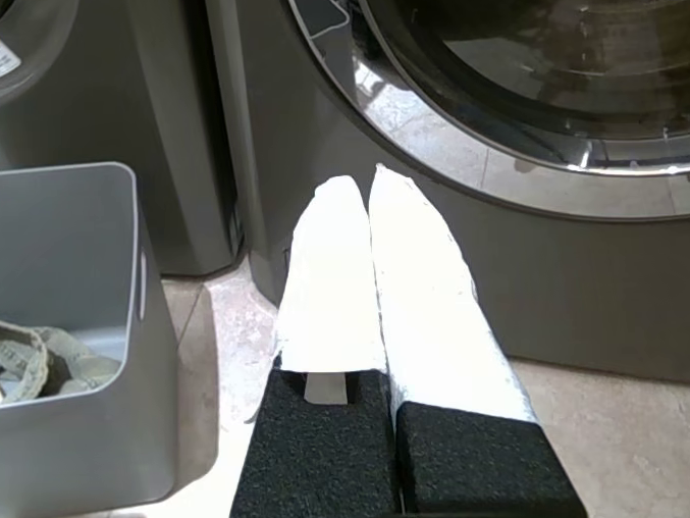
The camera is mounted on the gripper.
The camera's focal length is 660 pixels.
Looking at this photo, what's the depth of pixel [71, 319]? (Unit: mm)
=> 832 millimeters
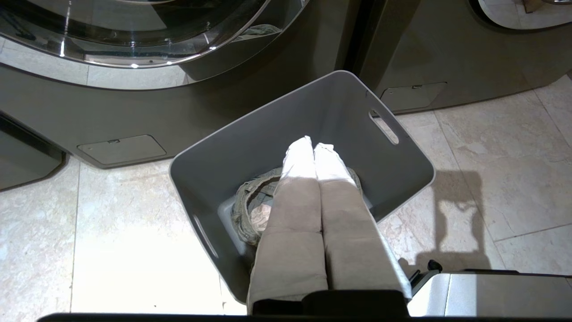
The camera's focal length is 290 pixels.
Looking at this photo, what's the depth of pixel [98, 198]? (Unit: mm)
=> 737 millimeters
